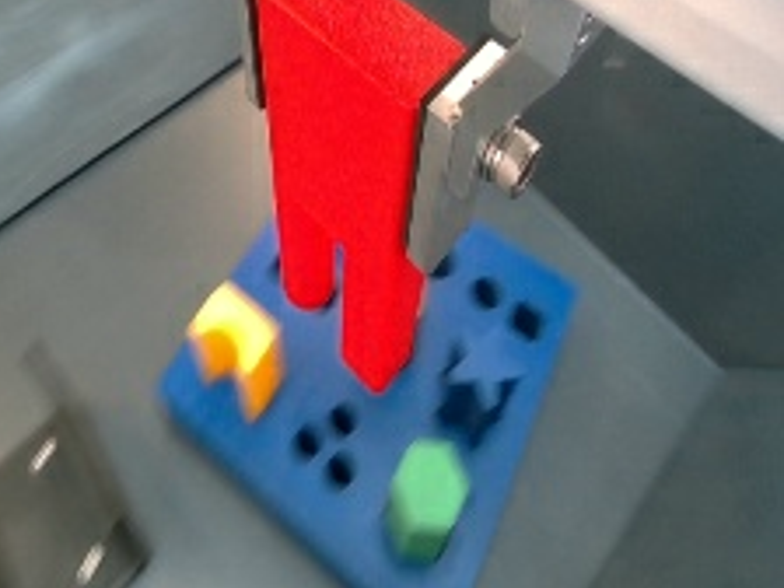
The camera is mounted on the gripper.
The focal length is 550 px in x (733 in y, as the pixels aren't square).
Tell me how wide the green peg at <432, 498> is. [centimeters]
about 3.8 centimeters
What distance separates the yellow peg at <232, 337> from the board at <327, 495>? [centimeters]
about 9.7 centimeters
